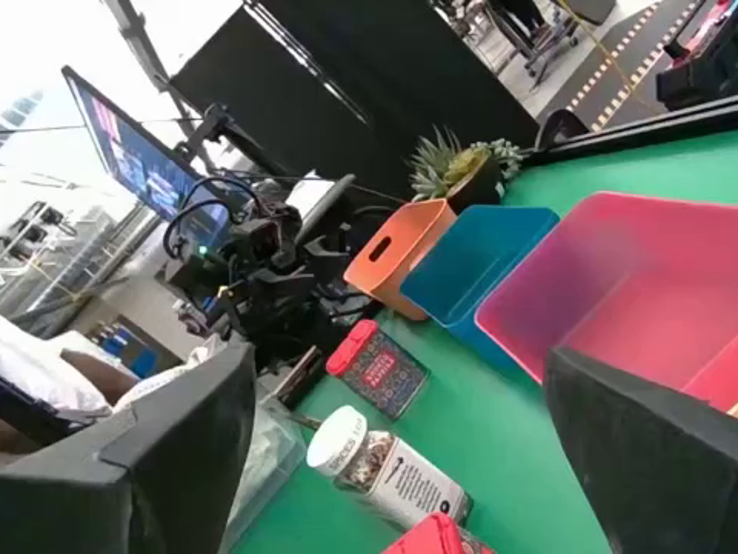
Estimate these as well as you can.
depth at the spot at column 680, row 220: 31 centimeters.
measured depth of the spot at column 648, row 393: 8 centimeters.
distance camera to the spot at column 185, row 271: 61 centimeters.
Distance (the spot at column 429, row 120, the spot at column 26, row 417): 201 centimeters.
the spot at column 116, row 248-the spot at column 26, row 417 closer to camera: The spot at column 26, row 417.
closer to camera (the spot at column 623, row 103 vs the spot at column 429, row 120): The spot at column 429, row 120.
